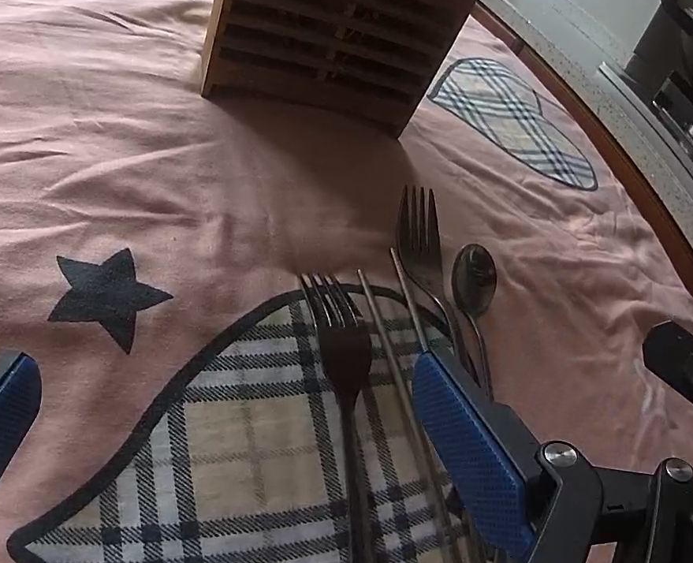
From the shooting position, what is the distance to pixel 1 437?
79 mm

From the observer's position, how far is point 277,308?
0.200 m

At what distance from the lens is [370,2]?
244mm

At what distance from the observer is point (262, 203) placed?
23.2 cm

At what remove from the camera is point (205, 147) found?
0.238 metres

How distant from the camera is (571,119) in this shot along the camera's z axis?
1.713 feet

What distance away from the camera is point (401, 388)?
20.4cm

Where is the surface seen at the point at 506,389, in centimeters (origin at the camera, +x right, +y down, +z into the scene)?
(8.2, 5.5, 23.3)

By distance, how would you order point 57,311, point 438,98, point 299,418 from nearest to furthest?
point 57,311, point 299,418, point 438,98

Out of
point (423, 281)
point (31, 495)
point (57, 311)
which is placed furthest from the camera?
point (423, 281)

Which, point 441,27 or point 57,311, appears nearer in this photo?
point 57,311

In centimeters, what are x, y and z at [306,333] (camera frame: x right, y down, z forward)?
(-1.6, 2.1, 19.9)

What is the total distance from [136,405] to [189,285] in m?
0.055

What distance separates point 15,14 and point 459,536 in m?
0.397

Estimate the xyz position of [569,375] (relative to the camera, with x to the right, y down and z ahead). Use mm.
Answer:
(132, 57, 260)

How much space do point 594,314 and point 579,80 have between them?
0.394m

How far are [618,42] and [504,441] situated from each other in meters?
0.974

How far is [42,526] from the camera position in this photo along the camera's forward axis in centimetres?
11.3

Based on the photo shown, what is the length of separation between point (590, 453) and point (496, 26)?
65.0cm

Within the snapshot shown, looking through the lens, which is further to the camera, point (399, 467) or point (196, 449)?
point (399, 467)

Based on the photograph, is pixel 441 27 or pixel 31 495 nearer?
pixel 31 495

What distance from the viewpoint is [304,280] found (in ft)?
0.707

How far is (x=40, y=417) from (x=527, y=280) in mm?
264
